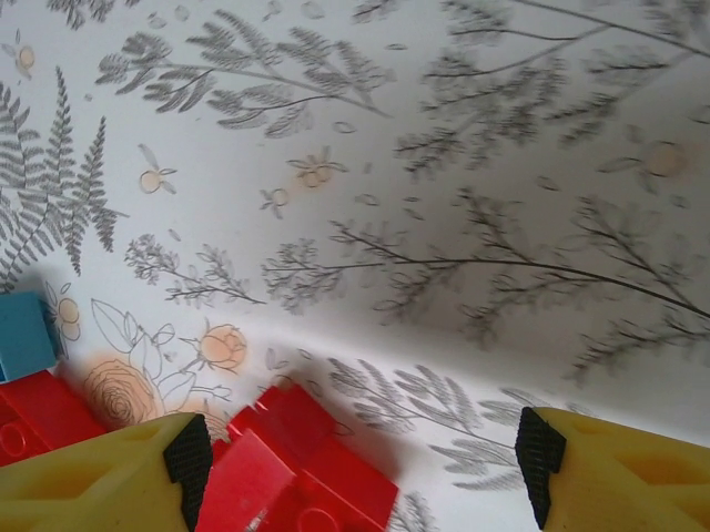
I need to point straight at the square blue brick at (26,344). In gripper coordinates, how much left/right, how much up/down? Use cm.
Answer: It's 12.8cm to the left and 2.5cm down.
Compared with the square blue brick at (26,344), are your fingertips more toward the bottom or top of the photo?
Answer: The fingertips are nearer the bottom of the photo than the square blue brick at (26,344).
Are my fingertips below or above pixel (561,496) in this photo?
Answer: In the photo, the fingertips are above pixel (561,496).
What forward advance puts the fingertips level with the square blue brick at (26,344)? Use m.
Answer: Looks like 0.068m.
